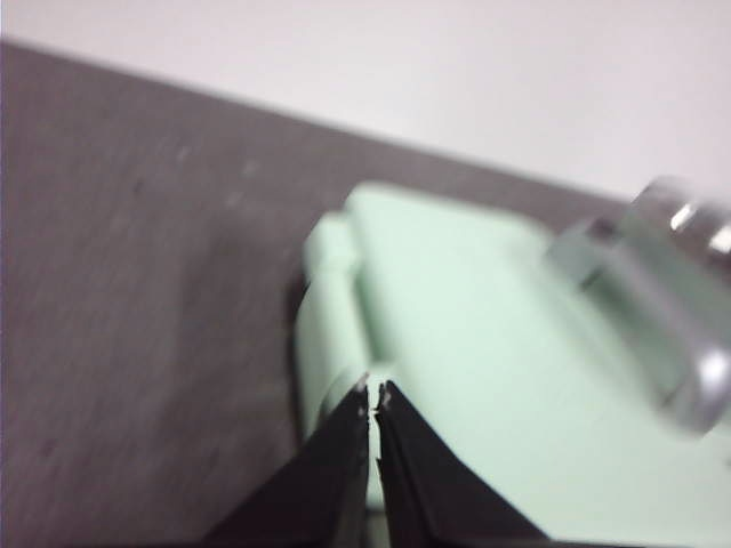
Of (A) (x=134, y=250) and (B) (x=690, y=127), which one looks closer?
(A) (x=134, y=250)

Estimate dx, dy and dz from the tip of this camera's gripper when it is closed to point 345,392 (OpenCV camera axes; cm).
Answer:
(-1.3, 2.0, 9.7)

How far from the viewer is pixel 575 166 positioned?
33.42 inches

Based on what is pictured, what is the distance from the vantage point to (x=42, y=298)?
11.72 inches

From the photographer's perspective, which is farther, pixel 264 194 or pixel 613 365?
pixel 264 194

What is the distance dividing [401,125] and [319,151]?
166 mm

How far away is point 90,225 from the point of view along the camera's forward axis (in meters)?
0.37

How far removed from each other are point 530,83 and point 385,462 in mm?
742

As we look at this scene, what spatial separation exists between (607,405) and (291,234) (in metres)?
0.29

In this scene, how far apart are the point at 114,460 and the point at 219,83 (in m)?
0.53

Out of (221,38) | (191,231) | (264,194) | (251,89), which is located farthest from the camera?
(251,89)

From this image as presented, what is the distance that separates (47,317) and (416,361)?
0.21 meters

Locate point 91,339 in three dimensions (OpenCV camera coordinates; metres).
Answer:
(-0.155, 0.036, 0.286)

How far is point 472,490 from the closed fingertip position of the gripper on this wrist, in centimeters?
4.9

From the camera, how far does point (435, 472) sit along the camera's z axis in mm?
81

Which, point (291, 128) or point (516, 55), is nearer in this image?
point (291, 128)

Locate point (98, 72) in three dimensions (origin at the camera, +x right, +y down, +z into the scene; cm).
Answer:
(-31.7, -23.3, 60.1)

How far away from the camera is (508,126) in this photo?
2.545ft

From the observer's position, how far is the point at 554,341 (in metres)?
0.27

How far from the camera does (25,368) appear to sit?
258 millimetres

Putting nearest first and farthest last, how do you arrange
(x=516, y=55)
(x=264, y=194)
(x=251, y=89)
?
(x=264, y=194) → (x=251, y=89) → (x=516, y=55)

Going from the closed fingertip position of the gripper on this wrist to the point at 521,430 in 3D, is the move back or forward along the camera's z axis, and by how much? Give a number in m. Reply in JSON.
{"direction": "forward", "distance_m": 0.088}

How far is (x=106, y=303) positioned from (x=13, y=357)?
0.06 meters

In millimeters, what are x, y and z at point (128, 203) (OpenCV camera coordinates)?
(-190, -55, 403)

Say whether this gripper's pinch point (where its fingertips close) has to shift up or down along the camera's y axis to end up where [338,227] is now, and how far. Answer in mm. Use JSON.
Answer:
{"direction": "up", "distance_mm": 59}

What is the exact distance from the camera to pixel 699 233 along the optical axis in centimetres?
32.2

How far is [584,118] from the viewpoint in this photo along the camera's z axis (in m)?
0.80
